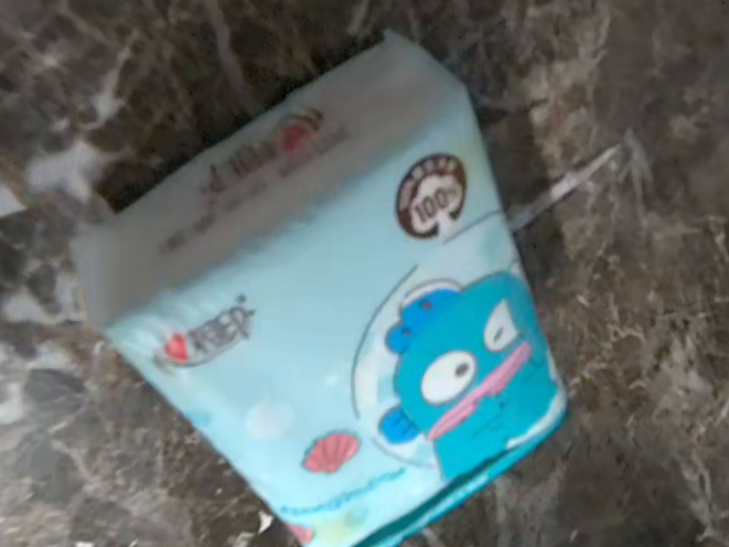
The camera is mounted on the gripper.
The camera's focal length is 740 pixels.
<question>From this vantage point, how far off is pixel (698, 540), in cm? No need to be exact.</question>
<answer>Somewhere near 25cm.</answer>
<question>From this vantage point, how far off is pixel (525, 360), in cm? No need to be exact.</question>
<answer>Somewhere near 12cm.</answer>
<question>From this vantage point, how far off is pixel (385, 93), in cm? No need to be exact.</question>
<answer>Somewhere near 10cm.</answer>
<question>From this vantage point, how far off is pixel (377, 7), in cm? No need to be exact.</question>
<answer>Somewhere near 11cm.</answer>
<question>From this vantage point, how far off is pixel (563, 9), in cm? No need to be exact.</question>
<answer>Somewhere near 12cm.</answer>
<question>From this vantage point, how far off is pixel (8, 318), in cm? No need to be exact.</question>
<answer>Somewhere near 11cm.</answer>
